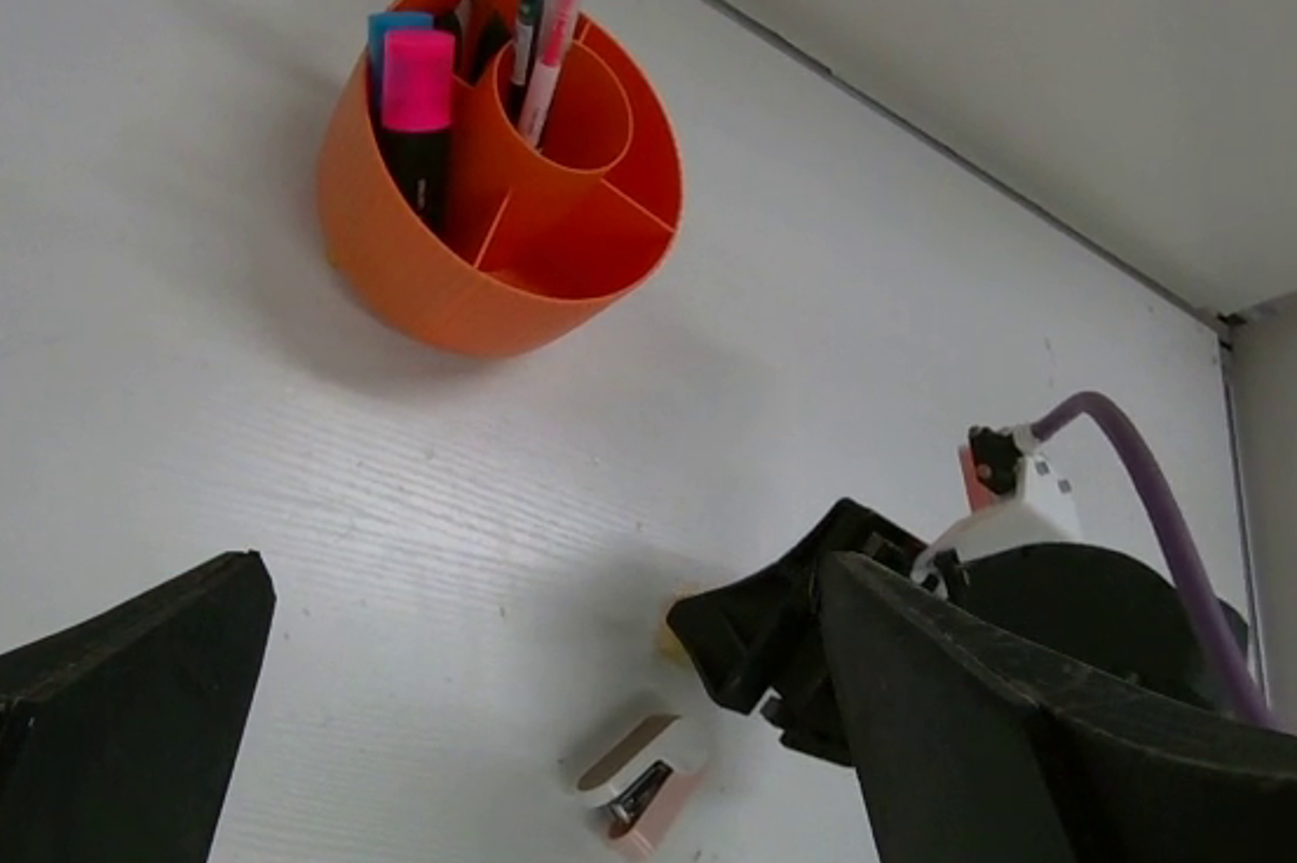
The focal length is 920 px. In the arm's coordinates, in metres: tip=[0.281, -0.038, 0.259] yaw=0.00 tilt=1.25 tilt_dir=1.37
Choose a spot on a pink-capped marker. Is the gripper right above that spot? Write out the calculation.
Pink-capped marker: at (418, 57)
Where the gripper would land: (247, 683)
Error right in the picture ≈ 0.016 m
Error up in the picture ≈ 0.211 m
Picture right, in the arm's axes = (cos(yaw), sin(yaw)) = (cos(0.00), sin(0.00)) = (1.000, 0.000)
Picture up, in the arm's axes = (-sin(yaw), cos(yaw)) = (0.000, 1.000)
Move = error right * picture right + error up * picture up = 0.016 * (1.000, 0.000) + 0.211 * (0.000, 1.000) = (0.016, 0.211) m
Goal = tip + move = (0.281, -0.038) + (0.016, 0.211) = (0.297, 0.173) m
Length of the move = sqrt(0.016^2 + 0.211^2) = 0.212 m
Lined up (within 0.02 m)? 0.212 >= 0.02, so no
